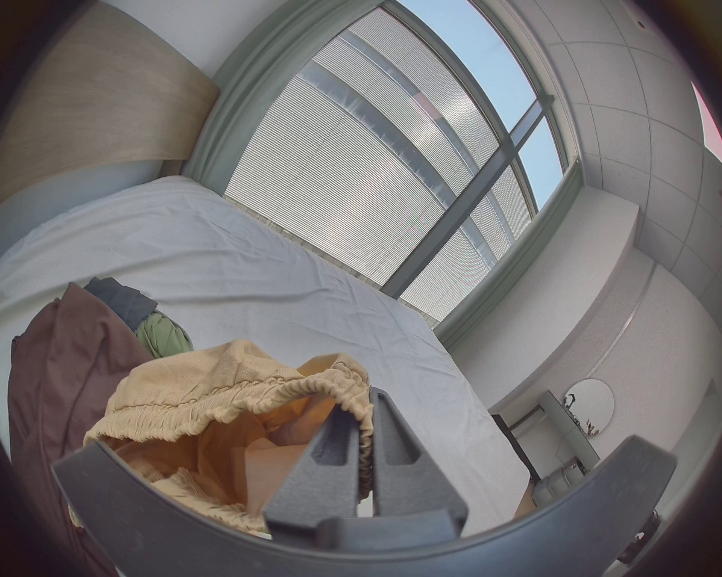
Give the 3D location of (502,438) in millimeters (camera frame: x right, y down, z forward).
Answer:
(753, 791, 720)

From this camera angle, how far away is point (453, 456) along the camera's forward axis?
44.9cm

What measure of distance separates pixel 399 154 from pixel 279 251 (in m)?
0.966

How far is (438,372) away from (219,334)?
966 mm

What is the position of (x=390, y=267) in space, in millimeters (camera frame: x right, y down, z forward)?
(235, -170, 1539)

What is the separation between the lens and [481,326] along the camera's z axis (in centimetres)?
190.0

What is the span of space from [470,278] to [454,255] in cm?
38.2

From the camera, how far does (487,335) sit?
181.3cm

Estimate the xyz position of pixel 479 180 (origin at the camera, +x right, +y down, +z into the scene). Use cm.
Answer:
(93.7, -85.7, 126.5)

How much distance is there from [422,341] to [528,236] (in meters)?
1.542

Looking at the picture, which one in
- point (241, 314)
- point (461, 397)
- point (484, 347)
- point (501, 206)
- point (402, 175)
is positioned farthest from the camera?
point (484, 347)

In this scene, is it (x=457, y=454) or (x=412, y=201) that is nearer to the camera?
(x=457, y=454)

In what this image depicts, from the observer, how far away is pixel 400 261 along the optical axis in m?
1.534

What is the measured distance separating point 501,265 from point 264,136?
6.911 feet

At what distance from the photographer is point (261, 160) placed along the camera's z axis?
2.907ft

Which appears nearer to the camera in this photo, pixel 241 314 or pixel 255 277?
pixel 241 314

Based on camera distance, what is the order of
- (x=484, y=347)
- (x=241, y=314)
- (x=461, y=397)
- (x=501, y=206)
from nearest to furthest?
(x=241, y=314), (x=461, y=397), (x=501, y=206), (x=484, y=347)

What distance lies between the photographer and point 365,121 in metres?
0.931

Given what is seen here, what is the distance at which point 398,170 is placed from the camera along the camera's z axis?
1.143m

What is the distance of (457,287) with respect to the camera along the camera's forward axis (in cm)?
173.0

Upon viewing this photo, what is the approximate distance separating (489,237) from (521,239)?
1.241 feet

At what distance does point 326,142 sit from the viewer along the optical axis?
0.943m

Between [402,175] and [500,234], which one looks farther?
[500,234]
